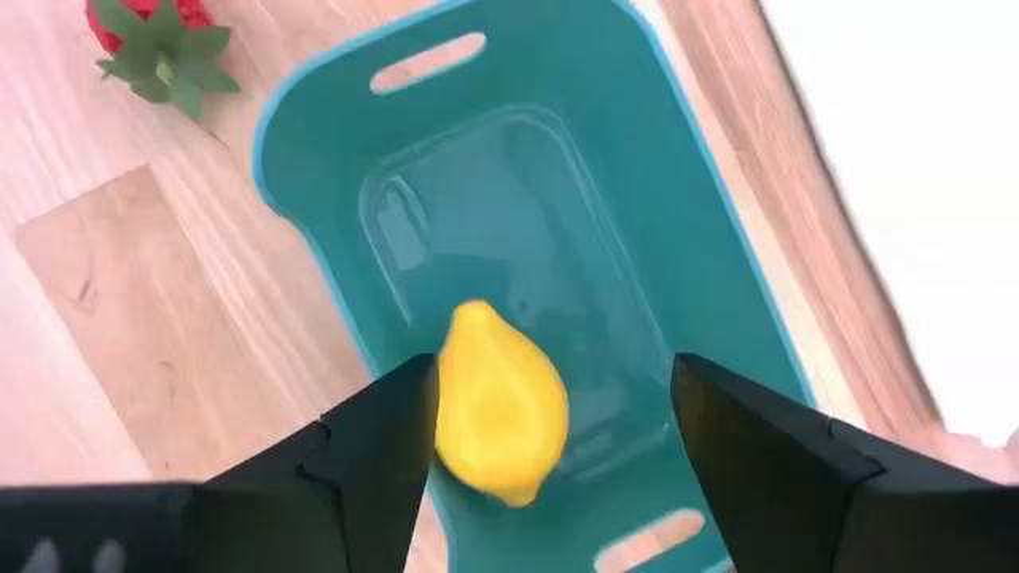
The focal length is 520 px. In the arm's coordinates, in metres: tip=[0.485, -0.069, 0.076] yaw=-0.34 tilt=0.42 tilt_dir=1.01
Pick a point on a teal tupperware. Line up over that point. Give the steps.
Teal tupperware: at (507, 183)
Spot straight below the gripper: (537, 366)
Offset right in the picture ~ -0.006 m
Offset up in the picture ~ 0.062 m
Picture right, in the arm's axes = (cos(yaw), sin(yaw)) = (cos(-0.34), sin(-0.34)) = (0.943, -0.333)
Picture up, in the arm's axes = (-sin(yaw), cos(yaw)) = (0.333, 0.943)
Move = offset right * picture right + offset up * picture up = -0.006 * (0.943, -0.333) + 0.062 * (0.333, 0.943) = (0.015, 0.060) m
Target = tip + move = (0.485, -0.069) + (0.015, 0.060) = (0.500, -0.009) m
Length of the move = sqrt(0.015**2 + 0.060**2) = 0.062 m
Lined up to begin with (within 0.02 m)? 0.062 >= 0.02, so no
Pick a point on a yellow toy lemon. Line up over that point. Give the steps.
Yellow toy lemon: at (503, 411)
Spot straight below the gripper: (537, 366)
Offset right in the picture ~ -0.010 m
Offset up in the picture ~ -0.011 m
Picture right, in the arm's axes = (cos(yaw), sin(yaw)) = (cos(-0.34), sin(-0.34)) = (0.943, -0.333)
Picture up, in the arm's axes = (-sin(yaw), cos(yaw)) = (0.333, 0.943)
Move = offset right * picture right + offset up * picture up = -0.010 * (0.943, -0.333) + (-0.011) * (0.333, 0.943) = (-0.013, -0.007) m
Target = tip + move = (0.485, -0.069) + (-0.013, -0.007) = (0.472, -0.076) m
Length of the move = sqrt((-0.013)**2 + (-0.007)**2) = 0.015 m
Lined up to begin with (within 0.02 m)? 0.015 < 0.02, so yes
